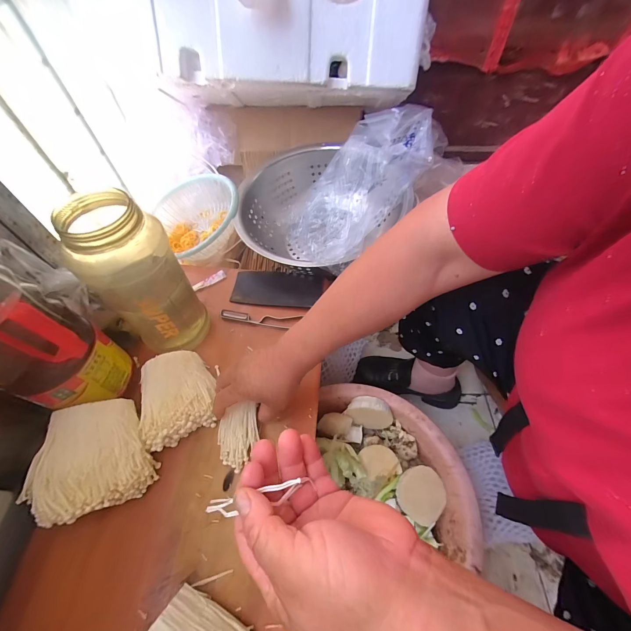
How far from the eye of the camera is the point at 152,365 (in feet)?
1.411

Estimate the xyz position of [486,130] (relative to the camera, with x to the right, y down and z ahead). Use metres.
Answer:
(0.731, -0.789, 1.261)

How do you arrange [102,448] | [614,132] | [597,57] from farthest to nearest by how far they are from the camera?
[597,57], [102,448], [614,132]

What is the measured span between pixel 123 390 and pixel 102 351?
0.256 feet

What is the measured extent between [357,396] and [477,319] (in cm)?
28.5

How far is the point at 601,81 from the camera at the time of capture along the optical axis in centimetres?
16.2

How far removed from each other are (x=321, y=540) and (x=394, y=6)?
805mm

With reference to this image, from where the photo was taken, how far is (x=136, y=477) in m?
0.371

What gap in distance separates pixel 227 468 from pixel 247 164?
0.672m

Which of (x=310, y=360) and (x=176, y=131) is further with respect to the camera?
(x=176, y=131)

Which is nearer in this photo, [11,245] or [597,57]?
[11,245]

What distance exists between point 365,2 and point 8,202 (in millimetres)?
669

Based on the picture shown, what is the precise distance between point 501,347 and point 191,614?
1.502ft

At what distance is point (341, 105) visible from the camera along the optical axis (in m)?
0.723

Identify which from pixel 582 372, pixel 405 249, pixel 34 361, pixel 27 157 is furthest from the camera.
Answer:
pixel 27 157

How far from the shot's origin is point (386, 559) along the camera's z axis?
0.159 meters

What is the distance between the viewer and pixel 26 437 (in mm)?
354

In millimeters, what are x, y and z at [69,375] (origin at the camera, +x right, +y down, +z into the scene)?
(-296, 72, 356)

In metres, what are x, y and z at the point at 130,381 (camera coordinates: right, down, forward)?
(-0.280, 0.099, 0.446)

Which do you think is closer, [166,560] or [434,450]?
[166,560]

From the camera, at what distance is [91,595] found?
337 mm

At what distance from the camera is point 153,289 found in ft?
1.200

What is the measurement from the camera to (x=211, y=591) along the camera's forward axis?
0.341 metres
